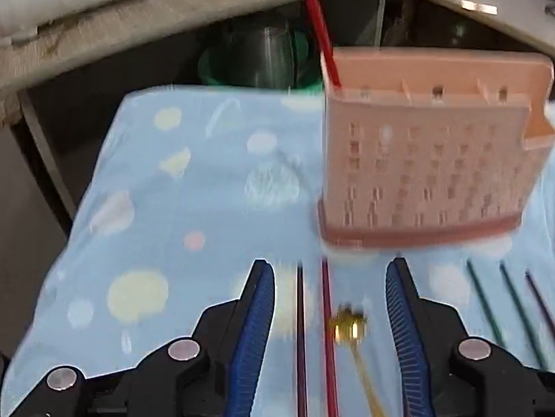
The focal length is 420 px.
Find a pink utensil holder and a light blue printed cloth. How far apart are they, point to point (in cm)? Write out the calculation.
Pink utensil holder: at (439, 143), depth ≈ 27.7 cm
Light blue printed cloth: at (204, 180), depth ≈ 38.2 cm
Difference across the image ≈ 19.3 cm
Depth difference = 38.2 - 27.7 = 10.5 cm
Straight-line distance = sqrt(difference across the image^2 + depth difference^2) = sqrt(19.3^2 + 10.5^2) = 22.0 cm
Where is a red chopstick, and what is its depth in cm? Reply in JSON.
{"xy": [325, 279], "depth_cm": 31.8}
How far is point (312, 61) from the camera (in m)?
0.97
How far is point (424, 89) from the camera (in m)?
0.32
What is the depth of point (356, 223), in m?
0.33
